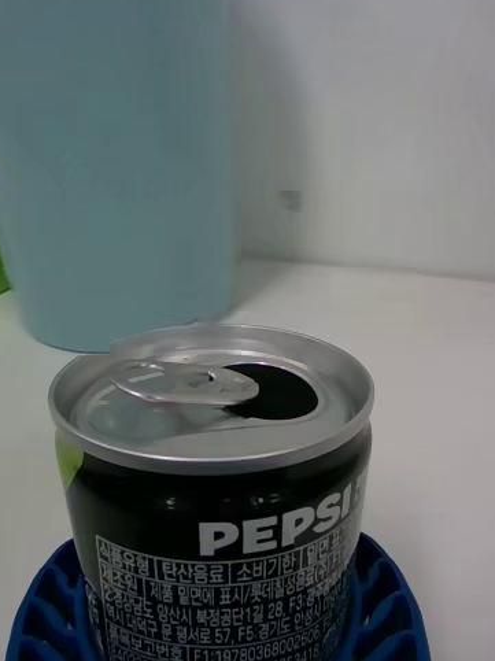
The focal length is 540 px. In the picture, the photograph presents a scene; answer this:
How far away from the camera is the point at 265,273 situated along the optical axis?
16.49 inches

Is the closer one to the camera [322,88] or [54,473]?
[54,473]

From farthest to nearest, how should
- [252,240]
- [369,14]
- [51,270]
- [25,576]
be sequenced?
[252,240], [369,14], [51,270], [25,576]

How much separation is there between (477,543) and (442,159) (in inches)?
9.92

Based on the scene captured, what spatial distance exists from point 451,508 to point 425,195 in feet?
0.756

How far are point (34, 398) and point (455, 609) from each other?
221 mm

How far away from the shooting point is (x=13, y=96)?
0.246 meters

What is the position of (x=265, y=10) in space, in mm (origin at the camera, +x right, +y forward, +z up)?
(11, 352, 203)

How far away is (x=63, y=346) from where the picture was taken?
32.0 centimetres

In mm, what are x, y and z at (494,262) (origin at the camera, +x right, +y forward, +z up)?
(169, 383, 46)

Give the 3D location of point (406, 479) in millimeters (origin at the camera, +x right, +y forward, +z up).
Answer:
(67, 229, -63)

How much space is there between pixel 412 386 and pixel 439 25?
0.212 meters

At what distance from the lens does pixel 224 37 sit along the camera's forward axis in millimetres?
288

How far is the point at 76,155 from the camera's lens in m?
0.260

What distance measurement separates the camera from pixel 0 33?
0.760ft

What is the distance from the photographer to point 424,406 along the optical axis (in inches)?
10.72

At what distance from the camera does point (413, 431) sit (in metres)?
0.256

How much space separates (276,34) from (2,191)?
0.203 meters

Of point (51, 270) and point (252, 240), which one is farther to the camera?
point (252, 240)

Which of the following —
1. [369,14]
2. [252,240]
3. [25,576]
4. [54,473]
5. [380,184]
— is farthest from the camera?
[252,240]

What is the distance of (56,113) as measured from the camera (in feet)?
0.817

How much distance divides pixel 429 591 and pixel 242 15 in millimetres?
347
